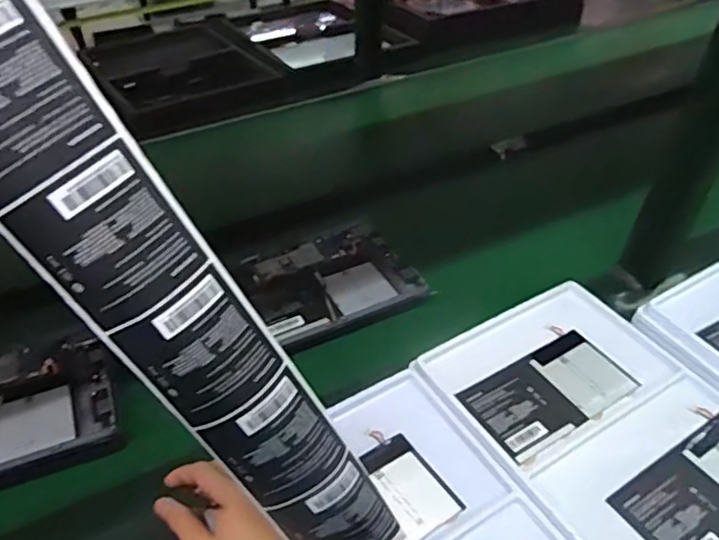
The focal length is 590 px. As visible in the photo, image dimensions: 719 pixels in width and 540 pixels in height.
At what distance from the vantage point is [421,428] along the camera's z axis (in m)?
0.56

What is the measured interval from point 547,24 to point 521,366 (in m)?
0.99

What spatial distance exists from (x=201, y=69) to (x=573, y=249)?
0.83 meters

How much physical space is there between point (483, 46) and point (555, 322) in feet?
2.71

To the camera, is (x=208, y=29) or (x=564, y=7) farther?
(x=564, y=7)

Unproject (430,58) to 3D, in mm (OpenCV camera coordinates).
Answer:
(142, -428, 1251)

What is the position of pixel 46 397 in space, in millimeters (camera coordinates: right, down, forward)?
(-322, 132, 587)

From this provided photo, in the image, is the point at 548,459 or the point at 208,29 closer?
the point at 548,459

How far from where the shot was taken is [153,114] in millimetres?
1008

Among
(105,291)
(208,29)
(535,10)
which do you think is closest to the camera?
(105,291)

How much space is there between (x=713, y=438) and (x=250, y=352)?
0.47 m

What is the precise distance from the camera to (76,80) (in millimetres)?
295

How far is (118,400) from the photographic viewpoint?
58.9 centimetres

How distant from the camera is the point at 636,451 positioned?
55.4 cm

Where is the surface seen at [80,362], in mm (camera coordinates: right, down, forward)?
(-300, 100, 620)

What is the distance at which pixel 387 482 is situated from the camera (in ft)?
1.70

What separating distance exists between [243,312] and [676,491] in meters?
0.43

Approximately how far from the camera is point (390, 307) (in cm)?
69.6

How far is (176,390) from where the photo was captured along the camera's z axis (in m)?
0.34

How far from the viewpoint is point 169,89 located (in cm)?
119.6

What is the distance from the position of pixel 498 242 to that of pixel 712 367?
0.28m

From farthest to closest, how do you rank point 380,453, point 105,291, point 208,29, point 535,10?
point 535,10 > point 208,29 > point 380,453 > point 105,291
